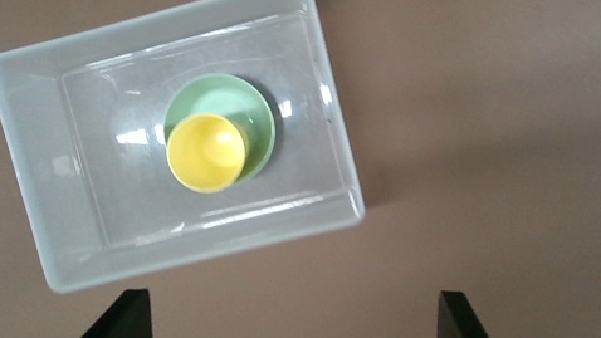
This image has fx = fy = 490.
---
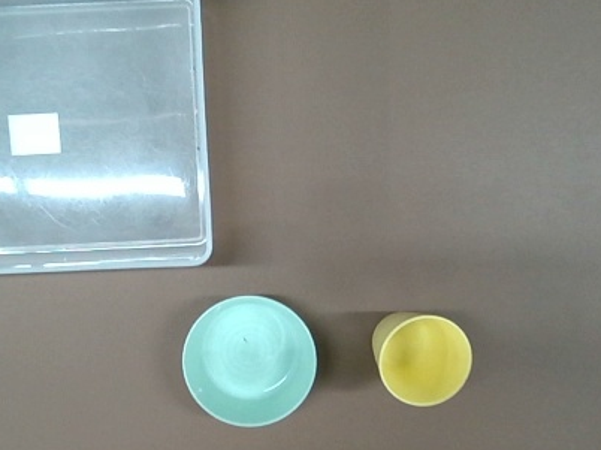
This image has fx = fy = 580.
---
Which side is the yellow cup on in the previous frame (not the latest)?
Left.
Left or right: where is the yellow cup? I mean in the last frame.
Right.
